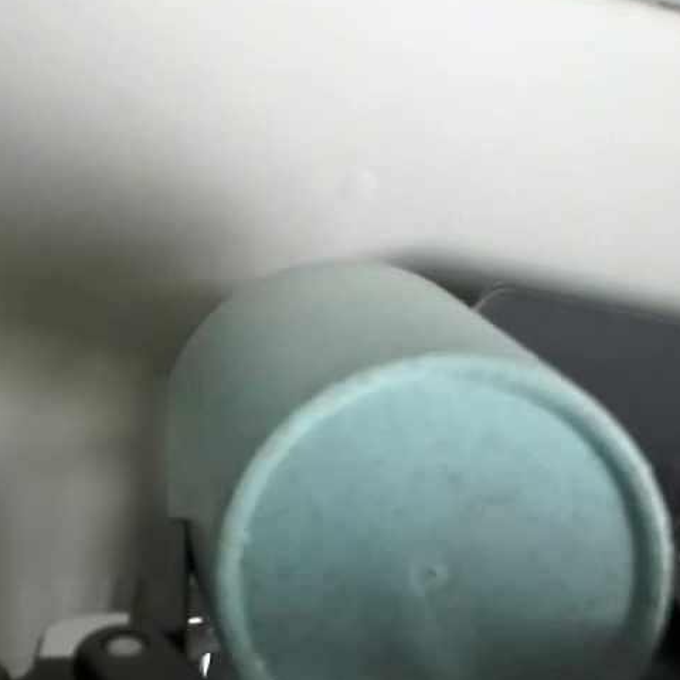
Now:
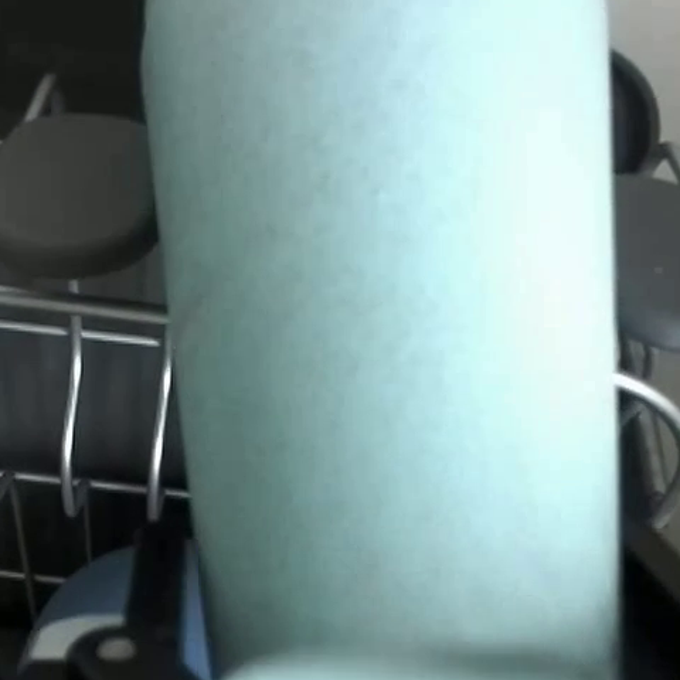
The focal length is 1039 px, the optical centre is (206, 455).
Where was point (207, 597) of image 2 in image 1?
moved
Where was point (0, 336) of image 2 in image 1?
hidden
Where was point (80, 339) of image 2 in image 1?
out of view
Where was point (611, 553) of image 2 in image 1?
moved
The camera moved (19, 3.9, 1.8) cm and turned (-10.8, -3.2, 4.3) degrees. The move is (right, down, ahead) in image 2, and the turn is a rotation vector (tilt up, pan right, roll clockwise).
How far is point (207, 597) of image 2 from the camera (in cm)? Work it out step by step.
Match in image 1: it moved, so can't triangulate
Depth ≈ 14.9 cm
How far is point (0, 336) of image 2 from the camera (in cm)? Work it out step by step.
Match in image 1: hidden, so can't triangulate
Depth ≈ 36.7 cm
